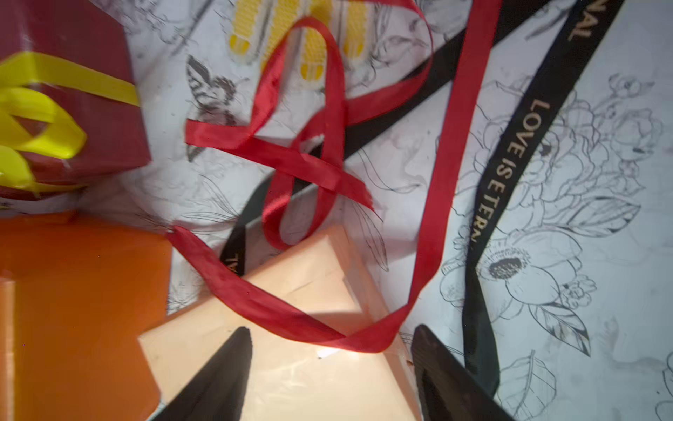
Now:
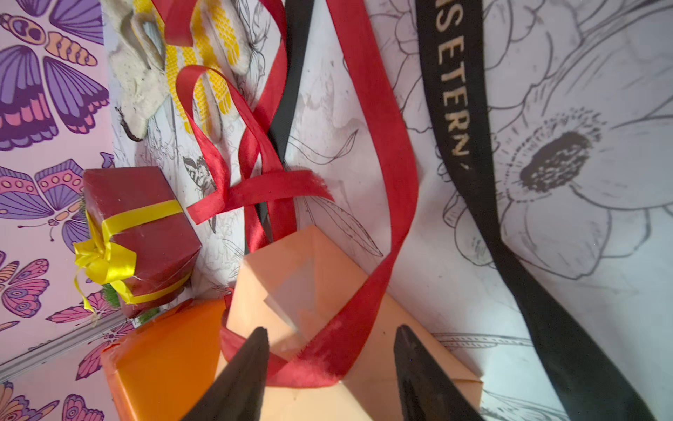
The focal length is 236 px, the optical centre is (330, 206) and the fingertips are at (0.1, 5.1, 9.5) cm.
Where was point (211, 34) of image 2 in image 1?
[337, 7]
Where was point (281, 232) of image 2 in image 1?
[316, 216]
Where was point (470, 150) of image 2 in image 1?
[477, 241]
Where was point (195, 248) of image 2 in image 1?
[142, 161]
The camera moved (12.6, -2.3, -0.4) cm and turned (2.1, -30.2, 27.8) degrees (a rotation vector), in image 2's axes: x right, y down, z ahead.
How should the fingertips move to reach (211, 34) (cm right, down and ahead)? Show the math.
Same point in image 1: (337, 7)
Lens distortion: small
With the camera's turn undone = (337, 7) rotated by (-2.1, 30.2, -27.8) degrees = (365, 2)
Parallax in x = 365 - 211 = 154 px
Pixels from centre = 365 - 330 = 35 px
Depth = (focal length * move right - pixels from centre * move ahead) / parallax = (236 * 12.6 - 35 * (-0.4)) / 154 = (2973.6 - (-14)) / 154 = 2987.6 / 154 = 19.4 cm
Right of the camera: about -9.8 cm
Down from the camera: about -13.2 cm
Offset = (right, down, depth) - fingertips = (-9.8, -13.2, 19.4) - (0.1, 5.1, 9.5) = (-9.9, -18.3, 9.9) cm
Between the fingers? no
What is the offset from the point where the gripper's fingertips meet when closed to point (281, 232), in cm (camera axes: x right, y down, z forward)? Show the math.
Same point in image 1: (316, 216)
Lens distortion: small
With the camera's turn undone = (316, 216) rotated by (-2.1, 30.2, -27.8) degrees = (454, 200)
Parallax in x = 454 - 281 = 173 px
Pixels from centre = 454 - 330 = 124 px
Depth = (focal length * move right - pixels from centre * move ahead) / parallax = (236 * 12.6 - 124 * (-0.4)) / 173 = (2973.6 - (-49.6)) / 173 = 3023.2 / 173 = 17.5 cm
Right of the camera = (x - centre x) * depth / focal length = (281 - 330) * 17.5 / 236 = -3.6 cm
Down from the camera = (y - centre y) * depth / focal length = (232 - 206) * 17.5 / 236 = 1.9 cm
Offset = (right, down, depth) - fingertips = (-3.6, 1.9, 17.5) - (0.1, 5.1, 9.5) = (-3.7, -3.2, 8.0) cm
Between the fingers? no
